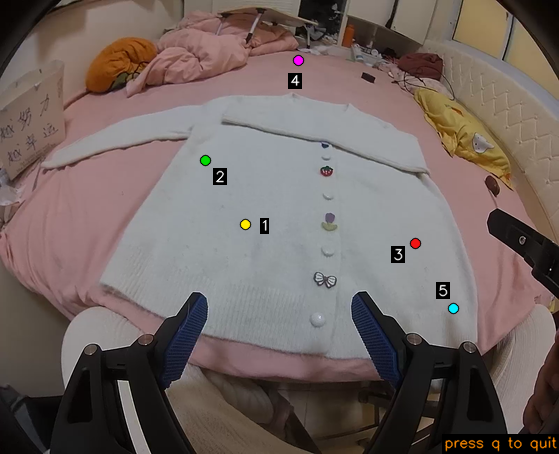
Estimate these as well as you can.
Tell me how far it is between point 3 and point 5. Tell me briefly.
roughly 0.114 m
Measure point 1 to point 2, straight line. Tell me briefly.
It comes to 0.140 m.
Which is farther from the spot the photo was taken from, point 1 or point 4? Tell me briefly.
That would be point 4.
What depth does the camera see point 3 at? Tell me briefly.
Roughly 0.265 m from the viewpoint.
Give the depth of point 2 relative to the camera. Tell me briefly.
Roughly 0.308 m.
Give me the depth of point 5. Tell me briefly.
Estimated at 0.213 m.
